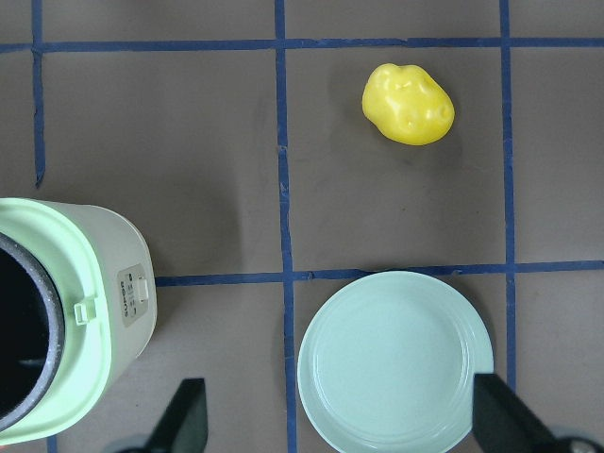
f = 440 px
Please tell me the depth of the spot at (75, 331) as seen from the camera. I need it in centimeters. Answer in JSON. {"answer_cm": 27.9}
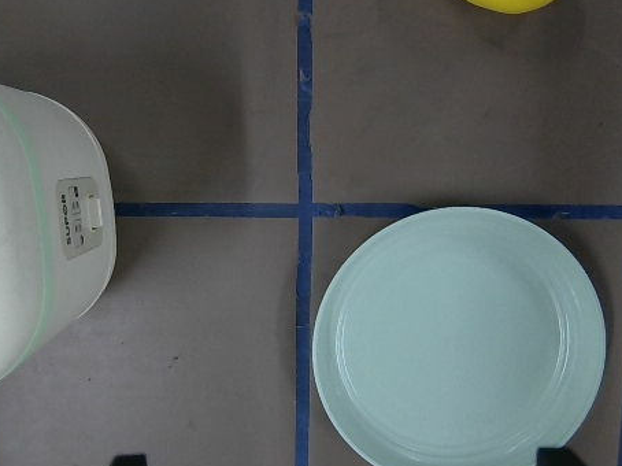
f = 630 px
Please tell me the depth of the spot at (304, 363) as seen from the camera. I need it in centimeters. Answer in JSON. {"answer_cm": 46.7}
